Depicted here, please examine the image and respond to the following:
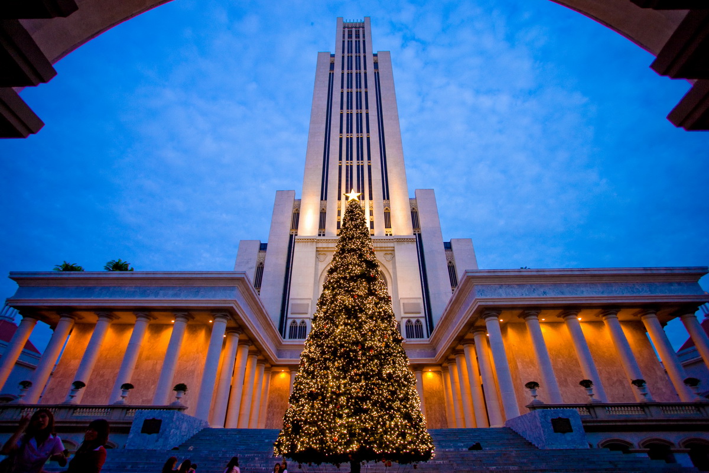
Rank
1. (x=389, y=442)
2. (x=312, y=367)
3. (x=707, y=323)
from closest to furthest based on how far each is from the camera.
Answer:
(x=389, y=442), (x=312, y=367), (x=707, y=323)

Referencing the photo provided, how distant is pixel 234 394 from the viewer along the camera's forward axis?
22.1m

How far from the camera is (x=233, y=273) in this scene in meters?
19.8

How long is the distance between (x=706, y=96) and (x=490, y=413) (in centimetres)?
1944

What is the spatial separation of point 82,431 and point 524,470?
748 inches

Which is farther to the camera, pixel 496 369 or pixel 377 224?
pixel 377 224

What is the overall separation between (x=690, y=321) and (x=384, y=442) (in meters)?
22.6

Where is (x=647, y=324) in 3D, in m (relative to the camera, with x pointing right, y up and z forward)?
(17.69, -5.30, 21.03)

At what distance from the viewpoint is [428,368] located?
2938 centimetres

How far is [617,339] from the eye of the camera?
19812mm

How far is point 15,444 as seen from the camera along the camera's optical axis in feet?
13.5

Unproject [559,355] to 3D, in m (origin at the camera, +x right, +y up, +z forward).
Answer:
(13.08, -7.55, 22.17)

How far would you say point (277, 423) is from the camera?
27.9 m

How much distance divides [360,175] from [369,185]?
205cm

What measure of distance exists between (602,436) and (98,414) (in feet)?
78.4

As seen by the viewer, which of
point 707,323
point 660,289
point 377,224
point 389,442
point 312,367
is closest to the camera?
point 389,442

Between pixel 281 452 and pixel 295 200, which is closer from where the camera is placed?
pixel 281 452

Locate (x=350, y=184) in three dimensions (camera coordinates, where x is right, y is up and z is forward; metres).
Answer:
(-0.49, 6.67, 44.38)

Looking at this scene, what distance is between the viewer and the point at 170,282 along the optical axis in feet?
66.4

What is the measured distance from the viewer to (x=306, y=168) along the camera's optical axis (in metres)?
45.5

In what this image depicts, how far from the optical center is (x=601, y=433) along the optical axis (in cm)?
1609

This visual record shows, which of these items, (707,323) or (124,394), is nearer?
(124,394)

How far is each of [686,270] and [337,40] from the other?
5419 cm
